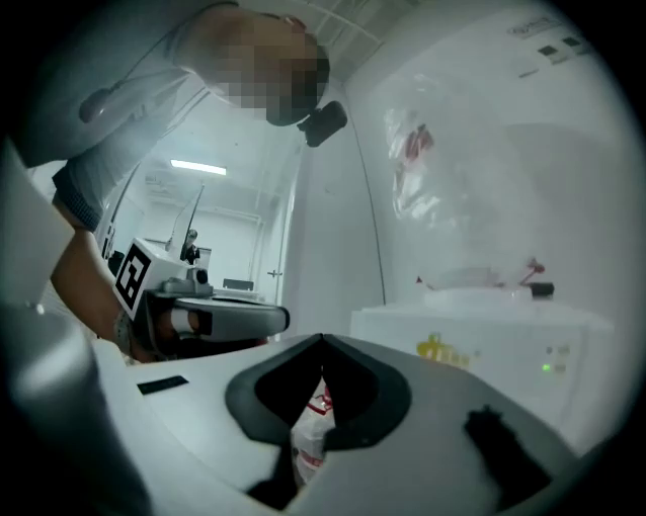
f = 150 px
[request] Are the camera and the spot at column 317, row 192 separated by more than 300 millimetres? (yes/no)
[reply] Yes.
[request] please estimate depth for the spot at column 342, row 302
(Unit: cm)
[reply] About 76.9 centimetres.
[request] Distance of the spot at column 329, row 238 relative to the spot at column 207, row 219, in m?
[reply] About 4.592 metres.
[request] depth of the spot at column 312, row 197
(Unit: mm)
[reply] About 799 millimetres.
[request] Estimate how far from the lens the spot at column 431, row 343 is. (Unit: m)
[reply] About 0.120 metres.
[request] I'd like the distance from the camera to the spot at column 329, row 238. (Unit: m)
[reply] About 0.799 metres.
